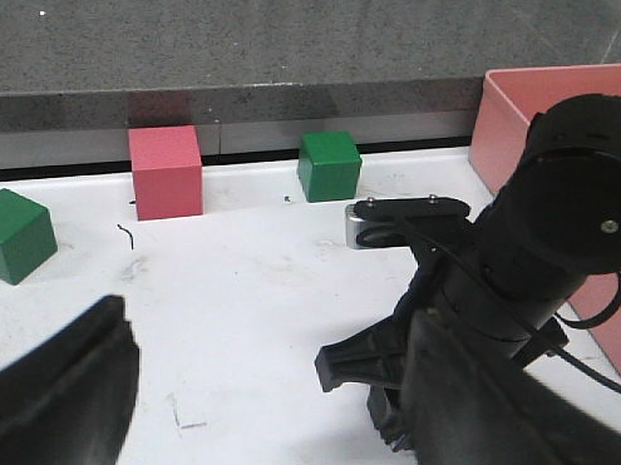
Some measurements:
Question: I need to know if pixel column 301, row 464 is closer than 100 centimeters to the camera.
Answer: yes

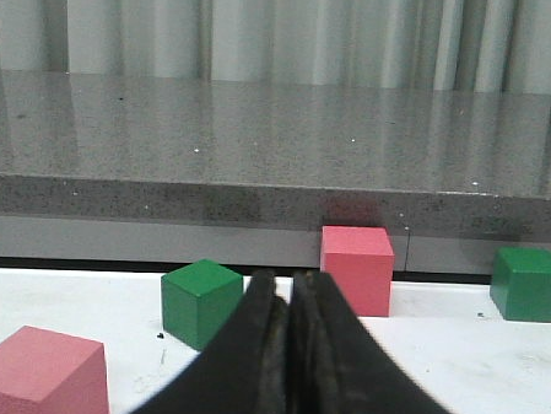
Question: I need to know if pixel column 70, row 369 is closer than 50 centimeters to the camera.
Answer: yes

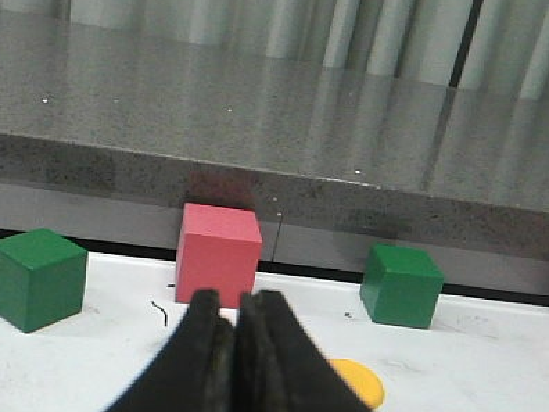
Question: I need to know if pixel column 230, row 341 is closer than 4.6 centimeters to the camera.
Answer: no

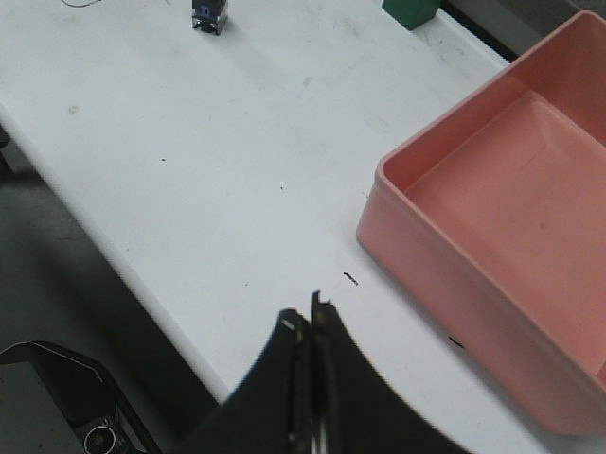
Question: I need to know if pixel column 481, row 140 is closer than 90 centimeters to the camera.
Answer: yes

